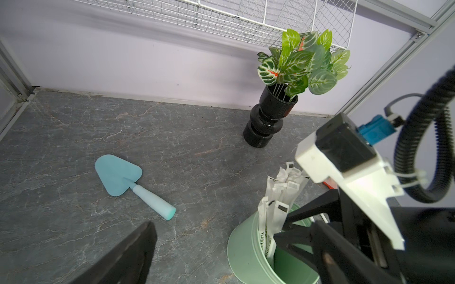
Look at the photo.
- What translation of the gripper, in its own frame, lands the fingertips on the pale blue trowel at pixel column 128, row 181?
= 22.2 cm to the left, then 14.6 cm down, then 21.1 cm forward
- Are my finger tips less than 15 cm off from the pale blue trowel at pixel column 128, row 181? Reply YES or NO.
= NO
